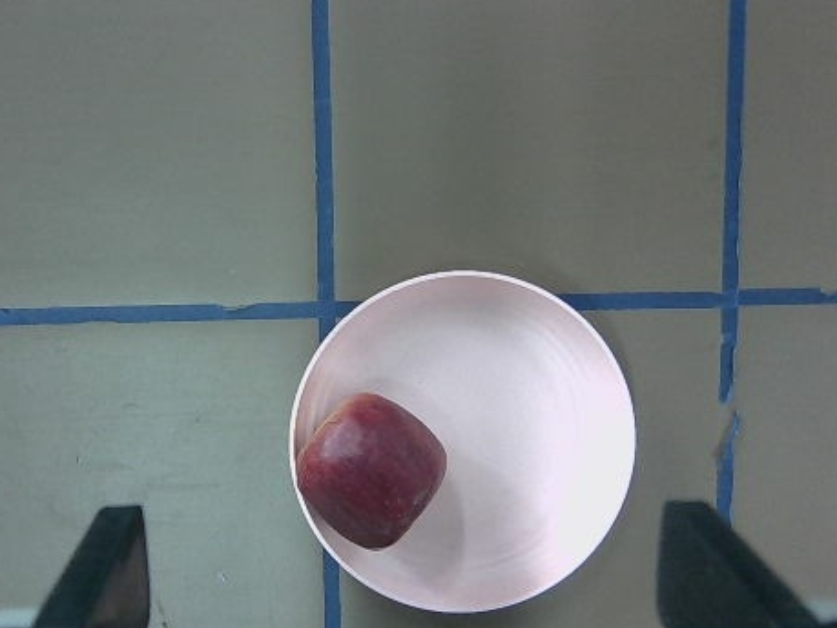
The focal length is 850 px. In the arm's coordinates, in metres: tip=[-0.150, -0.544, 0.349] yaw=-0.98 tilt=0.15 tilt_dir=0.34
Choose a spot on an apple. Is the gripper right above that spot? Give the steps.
Apple: pixel (371, 470)
Going straight down, the gripper lands at: (353, 350)
Offset right in the image ≈ 0.006 m
Offset up in the image ≈ -0.054 m
Image right, in the arm's axes = (cos(yaw), sin(yaw)) = (cos(-0.98), sin(-0.98)) = (0.557, -0.830)
Image up, in the arm's axes = (-sin(yaw), cos(yaw)) = (0.830, 0.557)
Move = offset right × image right + offset up × image up = 0.006 × (0.557, -0.830) + (-0.054) × (0.830, 0.557) = (-0.041, -0.035) m
Target = tip + move = (-0.150, -0.544) + (-0.041, -0.035) = (-0.191, -0.579) m
Distance to move = √((-0.041)² + (-0.035)²) = 0.054 m
Lined up (within 0.02 m)? 0.054 ≥ 0.02, so no
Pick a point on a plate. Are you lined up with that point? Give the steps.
Plate: pixel (526, 415)
Going straight down, the gripper lands at: (353, 350)
Offset right in the image ≈ 0.102 m
Offset up in the image ≈ -0.040 m
Image right, in the arm's axes = (cos(yaw), sin(yaw)) = (cos(-0.98), sin(-0.98)) = (0.557, -0.830)
Image up, in the arm's axes = (-sin(yaw), cos(yaw)) = (0.830, 0.557)
Move = offset right × image right + offset up × image up = 0.102 × (0.557, -0.830) + (-0.040) × (0.830, 0.557) = (0.024, -0.107) m
Target = tip + move = (-0.150, -0.544) + (0.024, -0.107) = (-0.126, -0.651) m
Distance to move = √(0.024² + (-0.107)²) = 0.110 m
Lined up (within 0.02 m)? 0.110 ≥ 0.02, so no
